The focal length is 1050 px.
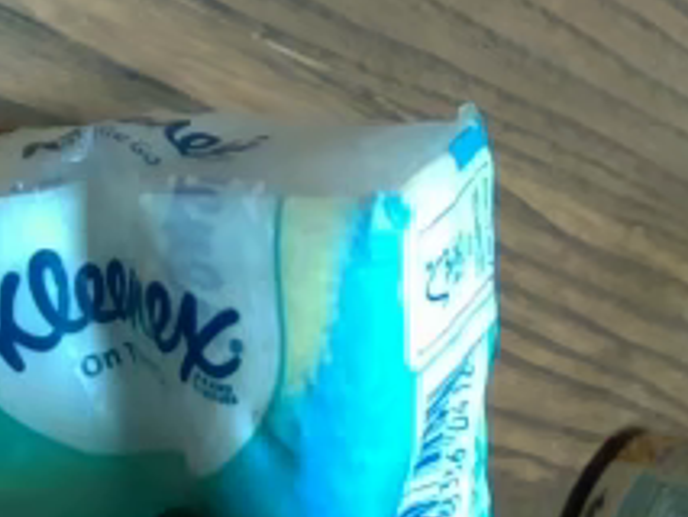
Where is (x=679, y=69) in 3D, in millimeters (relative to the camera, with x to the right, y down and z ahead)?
(75, -42, 232)

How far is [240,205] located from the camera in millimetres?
79

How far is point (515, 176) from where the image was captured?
0.615ft

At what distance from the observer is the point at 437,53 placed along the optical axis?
16.5 cm

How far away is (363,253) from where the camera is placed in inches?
3.03

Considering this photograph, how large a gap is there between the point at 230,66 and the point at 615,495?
0.443 ft

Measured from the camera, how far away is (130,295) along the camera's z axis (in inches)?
3.41

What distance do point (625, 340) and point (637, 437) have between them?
23 mm

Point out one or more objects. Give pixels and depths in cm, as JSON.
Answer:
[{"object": "teal plastic Kleenex tissue pack", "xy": [185, 337], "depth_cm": 8.3}]

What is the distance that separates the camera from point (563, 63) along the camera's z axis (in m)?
0.19

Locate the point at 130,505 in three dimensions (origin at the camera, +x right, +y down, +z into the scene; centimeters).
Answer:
(-1.9, 2.2, 9.4)

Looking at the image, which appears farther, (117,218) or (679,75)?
(679,75)

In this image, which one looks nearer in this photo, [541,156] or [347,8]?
[347,8]

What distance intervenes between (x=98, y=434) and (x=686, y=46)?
18.2 centimetres

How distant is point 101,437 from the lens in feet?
0.30

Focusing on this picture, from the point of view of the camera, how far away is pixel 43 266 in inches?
3.52

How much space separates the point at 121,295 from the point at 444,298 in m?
0.03
